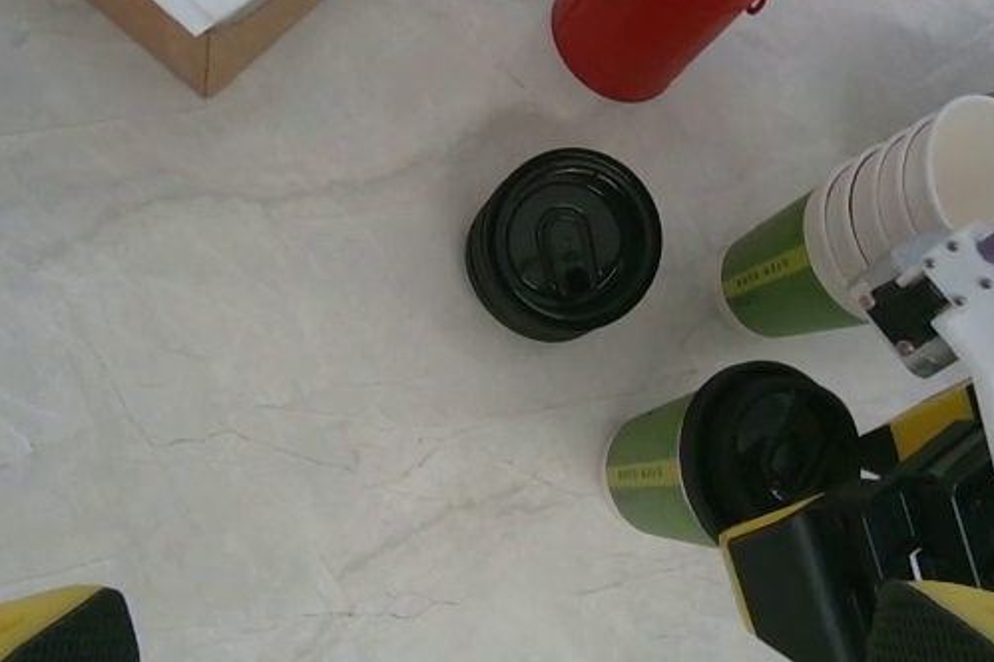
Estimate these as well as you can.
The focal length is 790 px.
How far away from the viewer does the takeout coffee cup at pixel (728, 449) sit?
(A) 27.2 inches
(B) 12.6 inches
B
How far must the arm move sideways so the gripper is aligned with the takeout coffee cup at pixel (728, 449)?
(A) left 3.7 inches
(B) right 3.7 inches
B
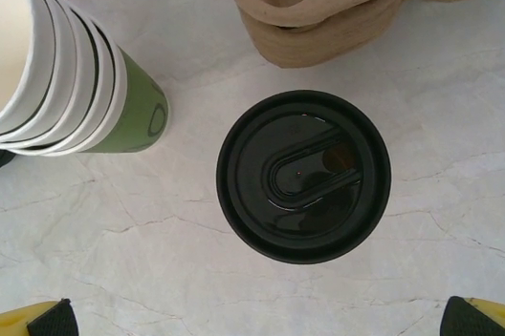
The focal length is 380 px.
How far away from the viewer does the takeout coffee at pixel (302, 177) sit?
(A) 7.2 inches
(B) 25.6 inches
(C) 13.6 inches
A
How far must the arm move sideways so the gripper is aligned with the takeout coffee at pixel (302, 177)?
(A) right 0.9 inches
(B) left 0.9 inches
A
